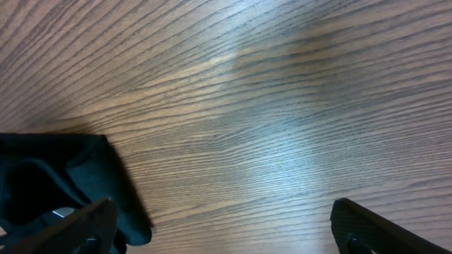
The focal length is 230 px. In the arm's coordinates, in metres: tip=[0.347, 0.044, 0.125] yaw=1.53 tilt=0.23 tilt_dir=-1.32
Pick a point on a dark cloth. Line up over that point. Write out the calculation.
Dark cloth: pixel (63, 172)
Where the gripper would land: (257, 97)
Error right in the image ≈ -0.198 m
Error up in the image ≈ -0.088 m
Image right, in the arm's axes = (cos(yaw), sin(yaw)) = (cos(1.53), sin(1.53)) = (0.041, 0.999)
Image up, in the arm's axes = (-sin(yaw), cos(yaw)) = (-0.999, 0.041)
Move = error right × image right + error up × image up = -0.198 × (0.041, 0.999) + (-0.088) × (-0.999, 0.041) = (0.080, -0.201) m
Goal = tip + move = (0.347, 0.044) + (0.080, -0.201) = (0.427, -0.157) m
Distance to move = √(0.080² + (-0.201)²) = 0.216 m
Already lined up (within 0.02 m)? 0.216 ≥ 0.02, so no
